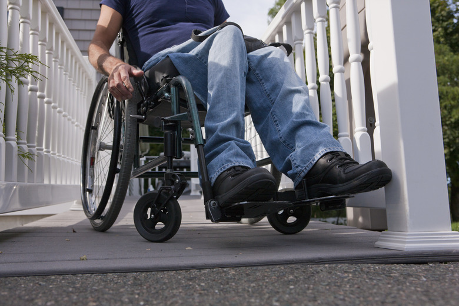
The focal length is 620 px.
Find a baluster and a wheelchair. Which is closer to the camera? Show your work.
Baluster: pixel (42, 100), depth ≈ 269.6 cm
Wheelchair: pixel (125, 159), depth ≈ 209.0 cm
Comparison: 209.0 < 269.6
Closer to the camera: wheelchair
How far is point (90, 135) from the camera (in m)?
2.69
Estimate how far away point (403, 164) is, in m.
1.80
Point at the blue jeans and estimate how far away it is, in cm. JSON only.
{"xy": [261, 96], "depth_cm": 200.0}
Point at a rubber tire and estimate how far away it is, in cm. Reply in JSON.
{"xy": [121, 163], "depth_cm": 210.2}
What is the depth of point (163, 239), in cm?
196.1
